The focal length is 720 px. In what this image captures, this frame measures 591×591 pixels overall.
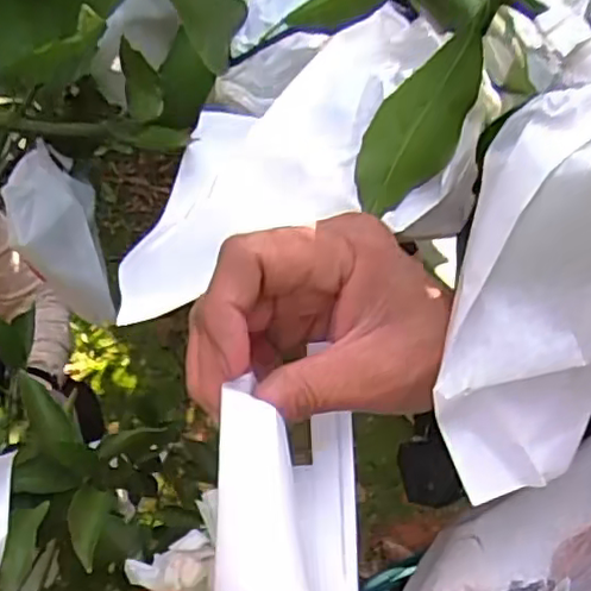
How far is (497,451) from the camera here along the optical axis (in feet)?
0.847

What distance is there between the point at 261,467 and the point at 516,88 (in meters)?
0.163

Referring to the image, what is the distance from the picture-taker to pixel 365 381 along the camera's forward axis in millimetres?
251

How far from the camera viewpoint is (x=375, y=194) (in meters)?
0.275

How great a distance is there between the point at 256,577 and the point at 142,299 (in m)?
0.119

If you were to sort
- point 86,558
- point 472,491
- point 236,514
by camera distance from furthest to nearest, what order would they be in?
point 86,558 → point 472,491 → point 236,514

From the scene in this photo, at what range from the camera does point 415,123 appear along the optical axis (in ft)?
0.874

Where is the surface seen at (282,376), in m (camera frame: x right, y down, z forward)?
(-0.005, 0.029, 0.250)

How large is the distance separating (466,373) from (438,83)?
9.6 centimetres

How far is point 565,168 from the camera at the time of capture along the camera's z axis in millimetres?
227

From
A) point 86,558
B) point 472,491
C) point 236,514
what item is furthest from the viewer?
point 86,558

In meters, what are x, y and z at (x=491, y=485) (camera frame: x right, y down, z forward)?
(0.071, 0.070, 0.258)

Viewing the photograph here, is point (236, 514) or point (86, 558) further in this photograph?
point (86, 558)

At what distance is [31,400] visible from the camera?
0.468 m

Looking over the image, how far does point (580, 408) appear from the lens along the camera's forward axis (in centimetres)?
26.2

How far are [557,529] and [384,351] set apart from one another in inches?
4.05

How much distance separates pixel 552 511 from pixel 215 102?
0.258m

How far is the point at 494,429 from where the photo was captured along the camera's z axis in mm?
259

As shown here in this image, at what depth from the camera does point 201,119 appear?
383 millimetres

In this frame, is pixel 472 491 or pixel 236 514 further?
pixel 472 491

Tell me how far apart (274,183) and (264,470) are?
0.111m

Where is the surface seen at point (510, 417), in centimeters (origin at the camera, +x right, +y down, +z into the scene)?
(7.6, 4.5, 25.9)
